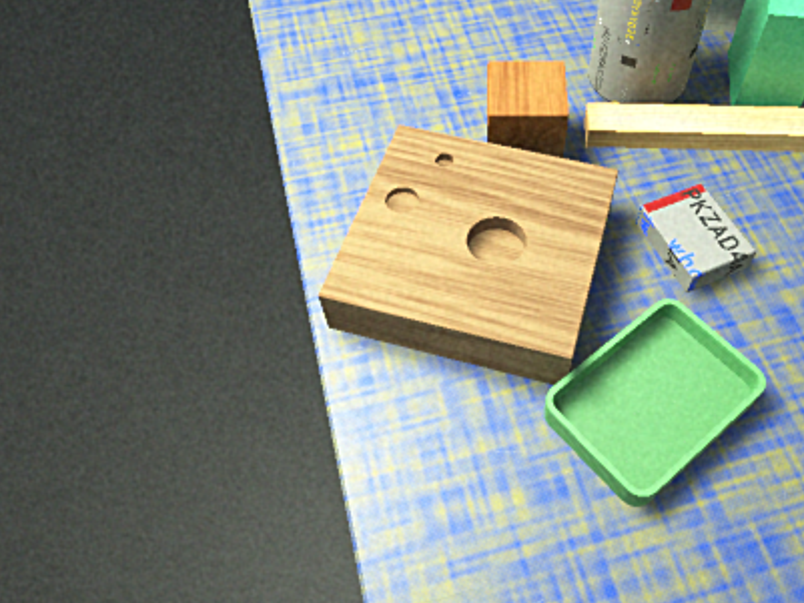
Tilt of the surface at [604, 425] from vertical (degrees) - 90°
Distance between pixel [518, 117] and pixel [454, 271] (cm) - 11 centimeters
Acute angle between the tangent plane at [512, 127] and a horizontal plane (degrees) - 90°
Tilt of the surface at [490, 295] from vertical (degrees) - 90°
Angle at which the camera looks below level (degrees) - 57°
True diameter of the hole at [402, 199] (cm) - 2 centimeters
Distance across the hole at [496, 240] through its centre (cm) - 3 centimeters
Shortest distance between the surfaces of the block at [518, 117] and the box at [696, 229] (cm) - 6 centimeters
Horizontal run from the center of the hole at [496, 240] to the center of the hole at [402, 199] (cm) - 6 centimeters
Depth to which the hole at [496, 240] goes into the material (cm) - 1 centimeter
